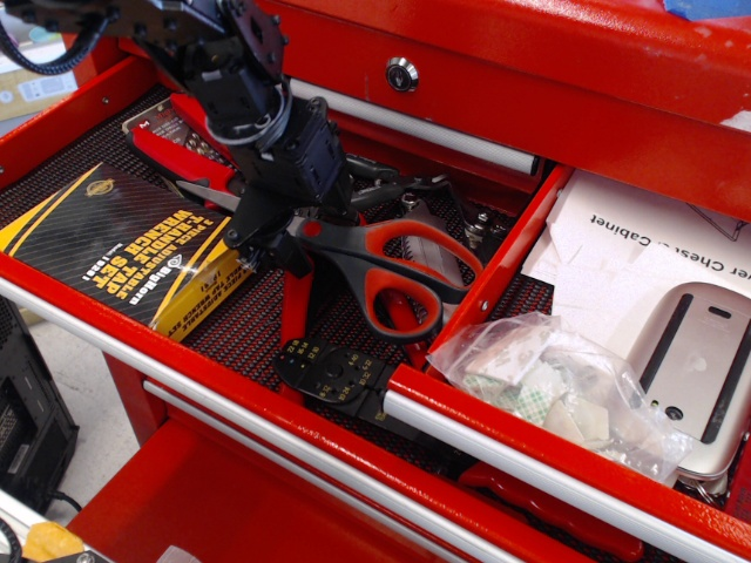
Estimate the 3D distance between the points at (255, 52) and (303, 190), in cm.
7.7
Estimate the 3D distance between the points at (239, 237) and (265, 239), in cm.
1.7
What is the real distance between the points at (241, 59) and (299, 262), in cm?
12.4
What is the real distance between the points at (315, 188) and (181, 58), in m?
0.08
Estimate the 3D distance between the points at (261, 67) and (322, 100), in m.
0.08
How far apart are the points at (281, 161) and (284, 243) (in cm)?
5.2
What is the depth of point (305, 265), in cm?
40.2
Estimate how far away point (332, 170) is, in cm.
35.6
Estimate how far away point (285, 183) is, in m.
0.35
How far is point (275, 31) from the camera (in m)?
0.33
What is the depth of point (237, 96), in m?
0.32
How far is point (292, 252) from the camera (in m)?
0.38
